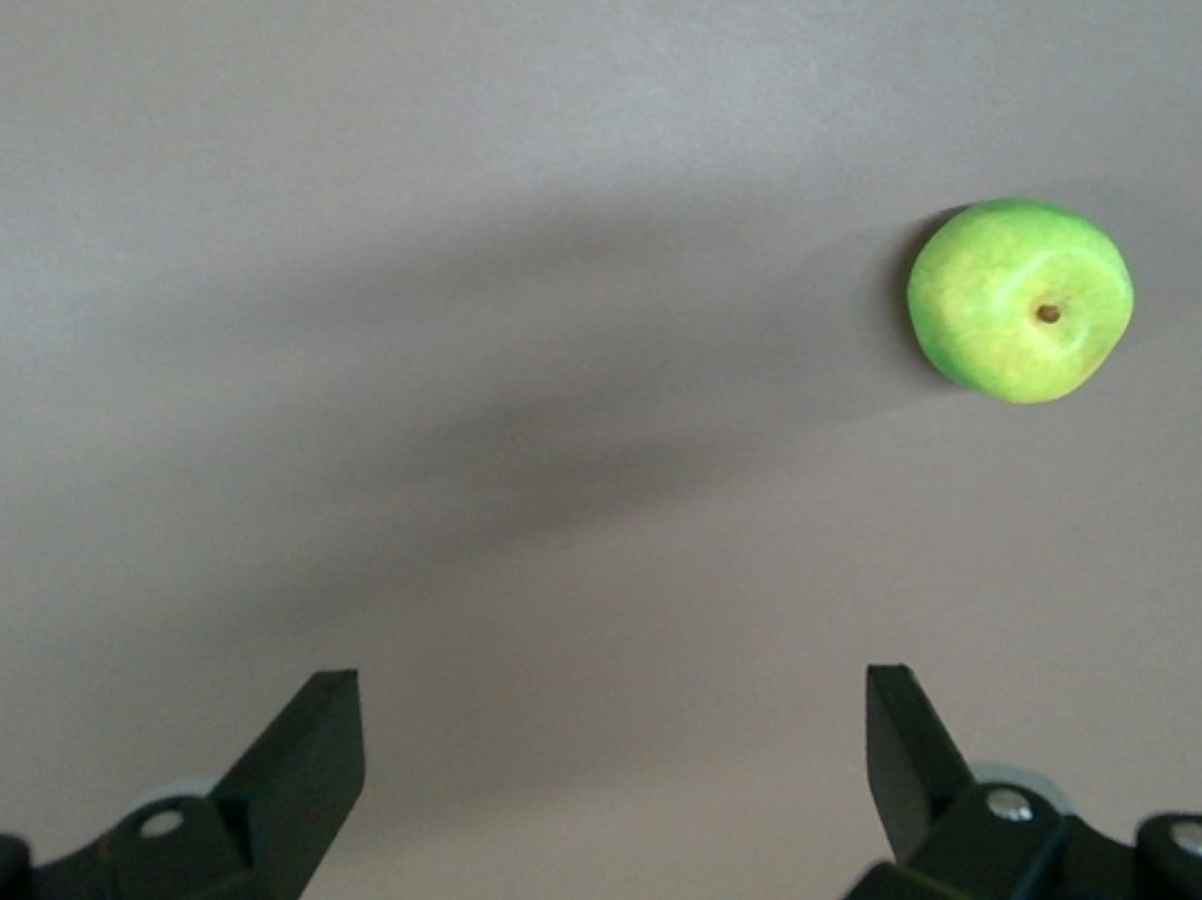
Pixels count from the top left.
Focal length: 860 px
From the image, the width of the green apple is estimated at 3.2 inches.
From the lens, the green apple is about 12.5 inches away.
